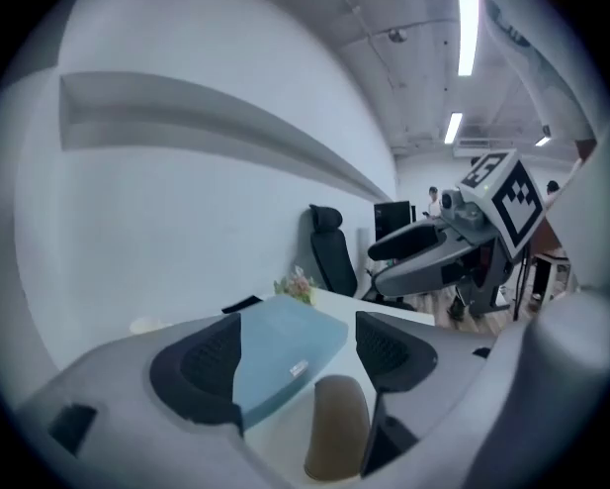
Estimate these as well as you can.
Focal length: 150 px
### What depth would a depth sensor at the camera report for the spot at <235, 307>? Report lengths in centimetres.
Around 52.8 cm.

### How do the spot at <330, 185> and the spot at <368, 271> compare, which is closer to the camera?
The spot at <330, 185>.

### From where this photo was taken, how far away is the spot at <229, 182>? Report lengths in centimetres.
Around 54.5 cm.

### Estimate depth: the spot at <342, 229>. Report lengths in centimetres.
Around 132.7 cm.

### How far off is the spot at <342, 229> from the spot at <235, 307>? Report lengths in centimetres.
Around 107.5 cm.

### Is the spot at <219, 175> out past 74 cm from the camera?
No.

